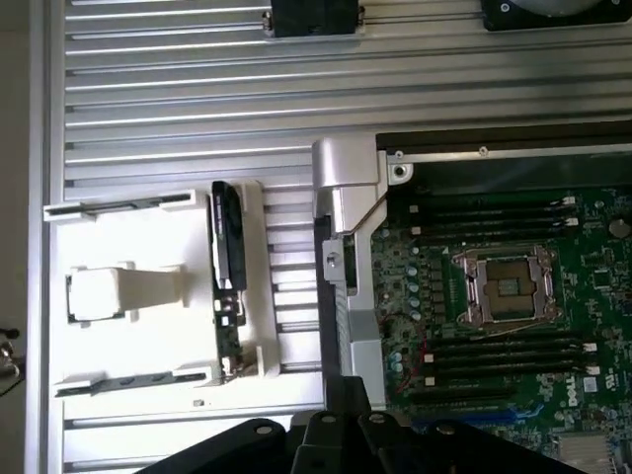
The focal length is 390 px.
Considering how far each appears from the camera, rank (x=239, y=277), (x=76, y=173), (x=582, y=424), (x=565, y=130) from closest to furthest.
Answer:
1. (x=565, y=130)
2. (x=239, y=277)
3. (x=582, y=424)
4. (x=76, y=173)

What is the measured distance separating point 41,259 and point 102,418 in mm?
171

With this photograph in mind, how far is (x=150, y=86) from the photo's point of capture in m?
0.410

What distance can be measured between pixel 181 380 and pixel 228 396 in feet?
0.167

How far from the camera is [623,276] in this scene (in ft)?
1.215

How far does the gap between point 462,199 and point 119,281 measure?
0.305m

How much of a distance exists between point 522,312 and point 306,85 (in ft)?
1.027

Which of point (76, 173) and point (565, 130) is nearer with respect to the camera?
point (565, 130)

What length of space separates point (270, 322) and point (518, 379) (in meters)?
0.241

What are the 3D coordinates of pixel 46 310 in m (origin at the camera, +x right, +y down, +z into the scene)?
(-0.270, 0.069, 0.387)

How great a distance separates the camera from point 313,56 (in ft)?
1.349

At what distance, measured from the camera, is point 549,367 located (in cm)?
36.0

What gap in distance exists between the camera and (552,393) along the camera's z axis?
1.178ft

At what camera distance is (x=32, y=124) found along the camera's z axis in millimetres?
405

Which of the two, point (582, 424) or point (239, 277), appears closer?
point (239, 277)

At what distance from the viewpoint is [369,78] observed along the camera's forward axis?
410mm

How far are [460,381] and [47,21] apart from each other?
0.568 meters

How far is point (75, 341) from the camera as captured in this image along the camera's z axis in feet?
1.232

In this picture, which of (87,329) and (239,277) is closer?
(239,277)

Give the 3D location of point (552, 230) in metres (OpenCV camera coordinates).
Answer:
(0.229, -0.011, 0.372)

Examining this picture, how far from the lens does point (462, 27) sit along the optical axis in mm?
417

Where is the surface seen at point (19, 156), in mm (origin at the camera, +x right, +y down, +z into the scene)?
(-314, -90, 408)

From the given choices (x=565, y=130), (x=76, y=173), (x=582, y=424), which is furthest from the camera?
(x=76, y=173)
